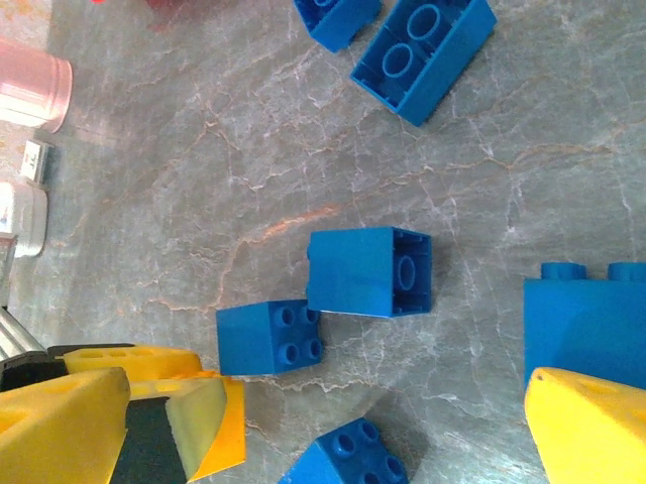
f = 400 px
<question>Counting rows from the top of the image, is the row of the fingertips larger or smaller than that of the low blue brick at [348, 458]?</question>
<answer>smaller</answer>
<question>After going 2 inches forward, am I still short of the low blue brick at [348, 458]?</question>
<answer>nope</answer>
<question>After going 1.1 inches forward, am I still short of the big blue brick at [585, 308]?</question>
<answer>nope</answer>
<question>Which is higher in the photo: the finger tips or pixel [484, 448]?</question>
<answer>the finger tips</answer>
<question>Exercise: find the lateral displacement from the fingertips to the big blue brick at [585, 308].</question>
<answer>2.5 inches right</answer>
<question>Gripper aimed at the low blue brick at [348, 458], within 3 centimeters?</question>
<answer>nope</answer>
